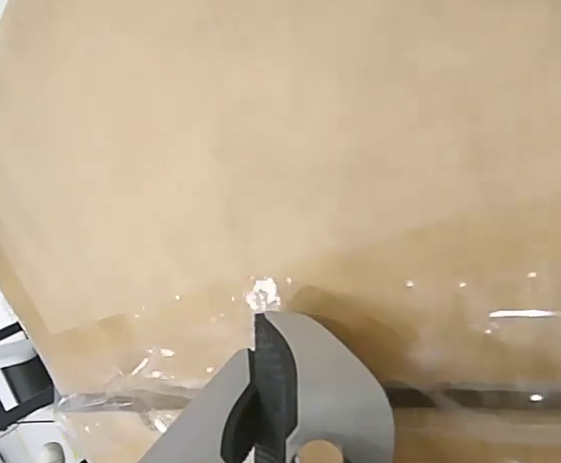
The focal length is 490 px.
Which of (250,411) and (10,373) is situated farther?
(10,373)

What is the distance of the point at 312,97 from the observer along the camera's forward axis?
0.317ft

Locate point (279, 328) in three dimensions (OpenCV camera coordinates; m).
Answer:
(-0.001, 0.022, 0.104)

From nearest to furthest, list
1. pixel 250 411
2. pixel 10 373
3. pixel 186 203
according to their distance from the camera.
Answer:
1. pixel 250 411
2. pixel 186 203
3. pixel 10 373

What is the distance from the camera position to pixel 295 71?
0.317 ft

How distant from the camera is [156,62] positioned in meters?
0.118

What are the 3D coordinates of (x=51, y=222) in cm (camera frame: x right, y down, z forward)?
(-8.5, -0.2, 18.1)

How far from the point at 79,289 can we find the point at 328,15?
0.145 metres

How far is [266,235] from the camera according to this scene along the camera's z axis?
119mm

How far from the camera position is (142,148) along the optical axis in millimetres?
134

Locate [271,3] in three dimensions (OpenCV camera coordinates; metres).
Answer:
(-0.002, -0.040, 0.094)

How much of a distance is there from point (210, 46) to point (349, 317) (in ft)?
0.214

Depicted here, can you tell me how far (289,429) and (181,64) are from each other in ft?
0.265

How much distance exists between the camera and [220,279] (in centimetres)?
13.6

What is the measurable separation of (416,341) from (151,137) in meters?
0.082

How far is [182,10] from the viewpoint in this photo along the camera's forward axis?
0.351ft

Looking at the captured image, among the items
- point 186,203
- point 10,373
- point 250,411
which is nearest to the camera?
point 250,411

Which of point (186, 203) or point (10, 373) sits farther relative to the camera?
point (10, 373)

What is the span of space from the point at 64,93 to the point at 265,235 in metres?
0.075

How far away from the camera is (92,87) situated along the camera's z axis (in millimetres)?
135

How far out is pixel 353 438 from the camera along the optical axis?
0.282 ft
